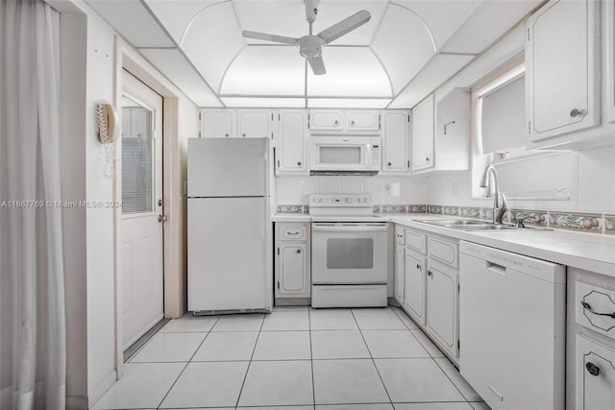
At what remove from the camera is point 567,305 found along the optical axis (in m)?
1.02

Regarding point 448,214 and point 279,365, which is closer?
point 279,365

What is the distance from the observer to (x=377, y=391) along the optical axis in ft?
5.30

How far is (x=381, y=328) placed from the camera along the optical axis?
94.0 inches

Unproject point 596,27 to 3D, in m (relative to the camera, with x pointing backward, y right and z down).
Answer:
(-1.24, 1.29, -0.80)

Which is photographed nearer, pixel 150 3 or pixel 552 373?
pixel 552 373

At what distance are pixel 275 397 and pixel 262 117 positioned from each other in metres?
2.70

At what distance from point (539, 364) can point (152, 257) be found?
2658mm

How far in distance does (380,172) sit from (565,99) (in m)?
1.93

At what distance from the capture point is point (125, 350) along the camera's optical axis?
81.4 inches

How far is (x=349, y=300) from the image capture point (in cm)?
282

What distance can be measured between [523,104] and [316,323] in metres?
2.41

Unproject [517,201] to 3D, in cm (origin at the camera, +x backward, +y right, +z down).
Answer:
(-203, 154, -3)

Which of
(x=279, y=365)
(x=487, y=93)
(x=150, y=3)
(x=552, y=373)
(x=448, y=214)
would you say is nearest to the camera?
(x=552, y=373)

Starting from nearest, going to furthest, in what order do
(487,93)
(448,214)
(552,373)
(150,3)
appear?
(552,373) → (150,3) → (487,93) → (448,214)

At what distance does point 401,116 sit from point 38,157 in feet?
10.5

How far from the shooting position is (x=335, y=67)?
2.85m

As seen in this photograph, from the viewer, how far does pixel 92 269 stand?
5.04ft

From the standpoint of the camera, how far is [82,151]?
4.89 feet

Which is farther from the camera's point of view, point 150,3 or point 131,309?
point 131,309

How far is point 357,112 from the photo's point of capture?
3248 mm

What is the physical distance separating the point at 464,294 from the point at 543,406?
1.95ft

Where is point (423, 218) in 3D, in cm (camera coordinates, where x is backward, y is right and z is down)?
(-275, 115, 13)
